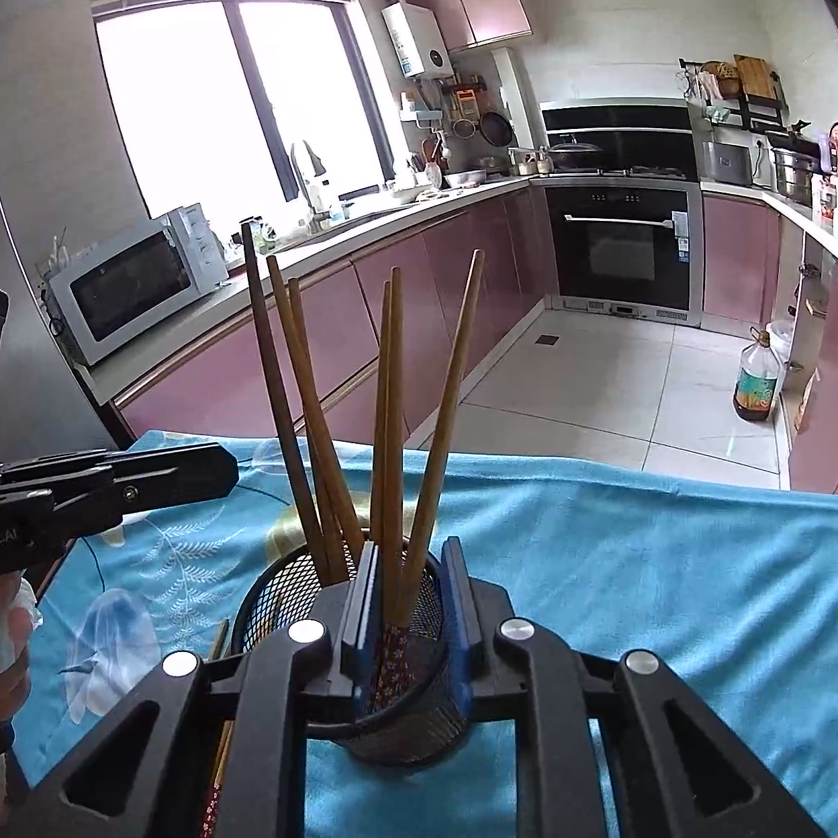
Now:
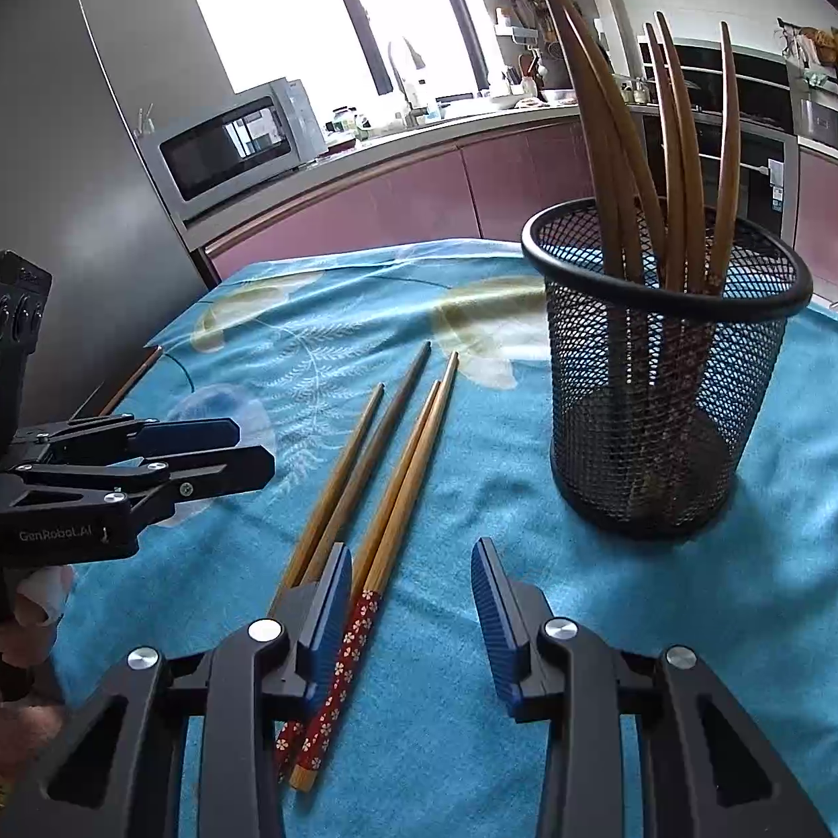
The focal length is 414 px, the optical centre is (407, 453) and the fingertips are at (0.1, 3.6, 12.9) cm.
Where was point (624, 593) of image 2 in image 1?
[367, 804]
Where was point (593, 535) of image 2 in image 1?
[349, 759]
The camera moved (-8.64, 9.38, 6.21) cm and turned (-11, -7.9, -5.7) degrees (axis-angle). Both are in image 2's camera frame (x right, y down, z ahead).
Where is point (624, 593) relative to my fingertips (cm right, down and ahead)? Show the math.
Match in image 1: (367, 804)
Lens distortion: too large to triangulate
Estimated depth ≈ 12.1 cm
Right of the camera ≈ 7.4 cm
Down from the camera ≈ 4.8 cm
From the fingertips = (right, down, depth) - fingertips = (7.4, 4.8, 12.1) - (0.1, 3.6, 12.9) = (7.3, 1.2, -0.8) cm
Would the fingertips close on that exact spot? no
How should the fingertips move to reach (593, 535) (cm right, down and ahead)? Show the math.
Match in image 1: (349, 759)
Lens distortion: too large to triangulate
Estimated depth ≈ 14.0 cm
Right of the camera ≈ 6.9 cm
Down from the camera ≈ 3.1 cm
From the fingertips = (right, down, depth) - fingertips = (6.9, 3.1, 14.0) - (0.1, 3.6, 12.9) = (6.8, -0.5, 1.1) cm
Would the fingertips close on that exact spot? no
